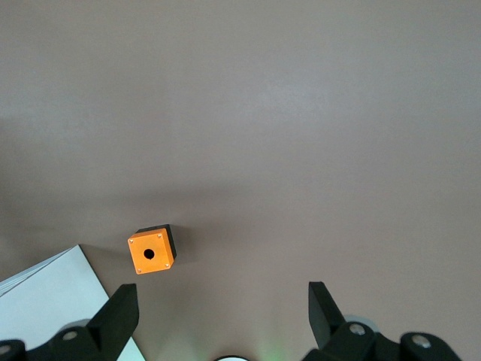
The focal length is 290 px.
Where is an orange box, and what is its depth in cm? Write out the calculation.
Location: (151, 246)
Opposite edges: (147, 228), (157, 270)
Apparent span = √((157 − 147)² + (270 − 228)²) = 43 px
Actual span ≈ 8.8 cm
Distance = focal length × actual span / apparent span = 290 × 8.8 / 43 = 59.3 cm
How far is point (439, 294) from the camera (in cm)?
66.5
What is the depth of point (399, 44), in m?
0.579
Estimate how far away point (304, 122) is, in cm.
60.5
